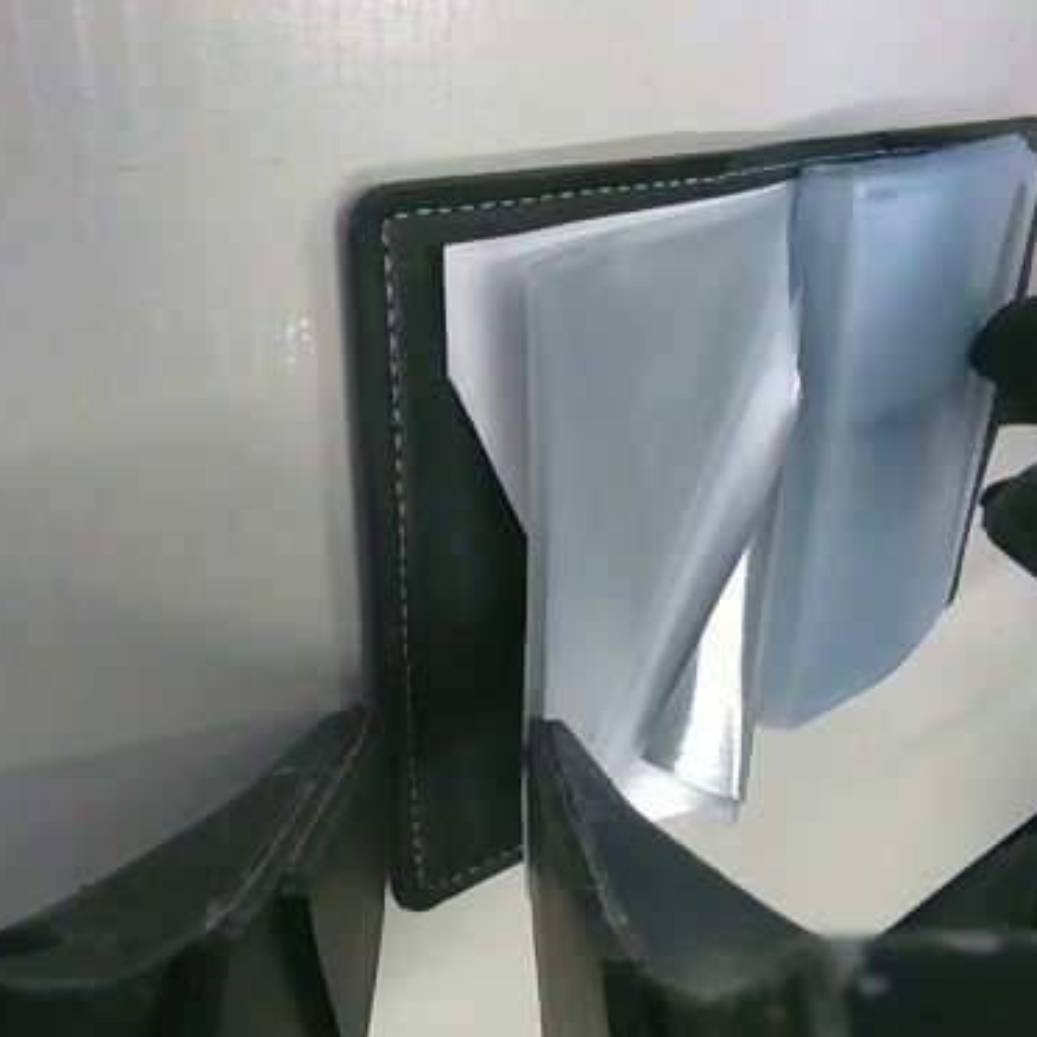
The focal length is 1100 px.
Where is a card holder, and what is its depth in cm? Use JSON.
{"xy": [452, 514], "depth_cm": 14.1}
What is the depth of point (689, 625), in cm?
16.6
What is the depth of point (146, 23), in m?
0.10
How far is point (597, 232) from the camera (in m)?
0.14
